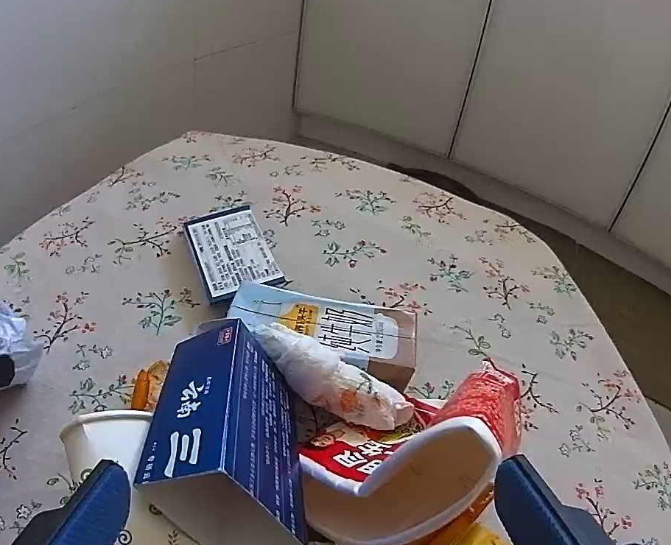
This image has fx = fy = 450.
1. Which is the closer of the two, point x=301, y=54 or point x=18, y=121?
Point x=18, y=121
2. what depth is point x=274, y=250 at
36.4 cm
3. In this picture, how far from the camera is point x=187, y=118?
74.4 cm
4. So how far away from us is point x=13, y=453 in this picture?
20.9 cm
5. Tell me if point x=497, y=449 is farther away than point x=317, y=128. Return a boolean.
False
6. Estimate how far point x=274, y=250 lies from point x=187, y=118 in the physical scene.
50.5 cm
